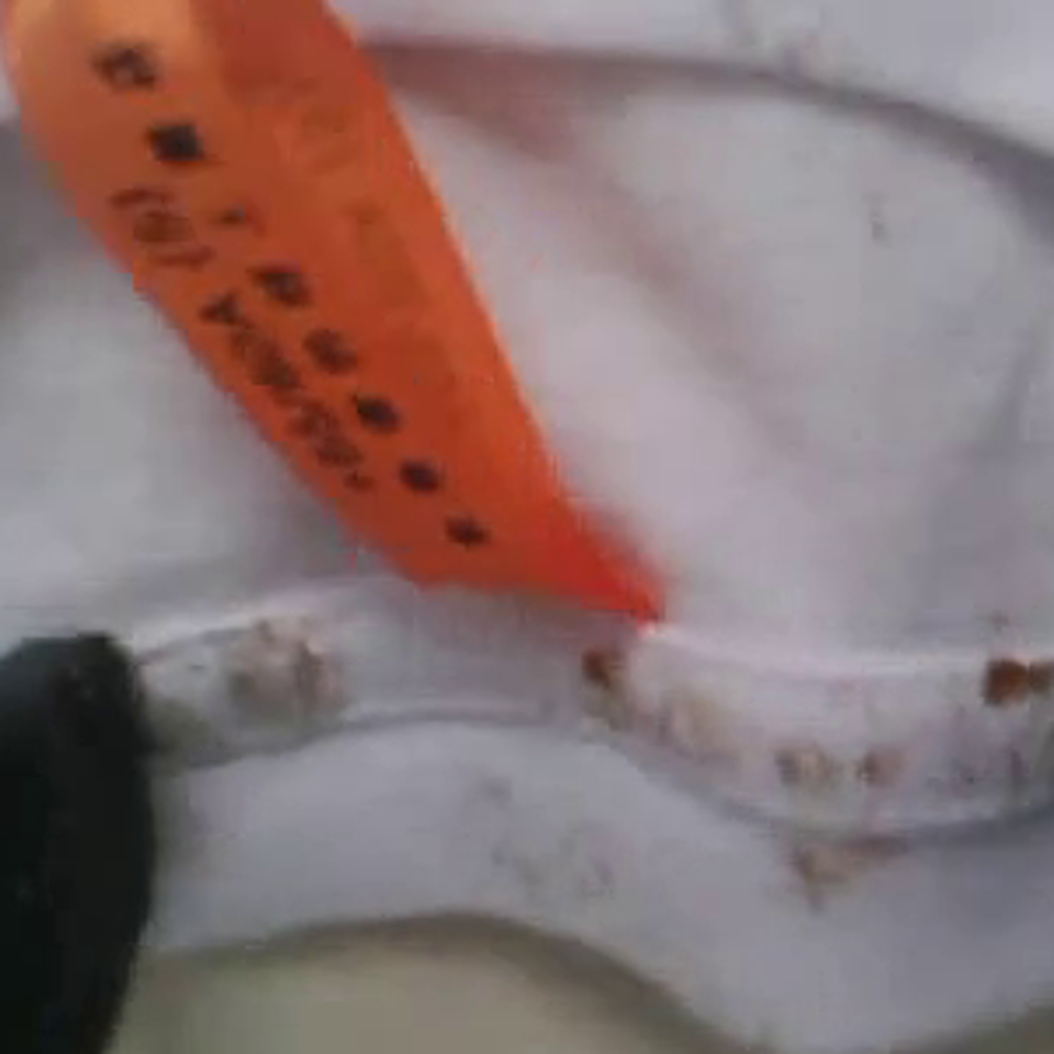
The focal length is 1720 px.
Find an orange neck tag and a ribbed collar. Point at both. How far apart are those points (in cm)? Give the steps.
Orange neck tag: pixel (288, 264), depth ~ 9.5 cm
Ribbed collar: pixel (730, 758), depth ~ 11.6 cm
Offset in the image plane ~ 4.1 cm
Depth offset = 11.6 - 9.5 = 2.1 cm
Distance = sqrt(offset in the image plane**2 + depth offset**2) = sqrt(4.1**2 + 2.1**2) = 4.6 cm
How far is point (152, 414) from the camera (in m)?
0.11
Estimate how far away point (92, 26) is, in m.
0.09
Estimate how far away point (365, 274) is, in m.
0.10
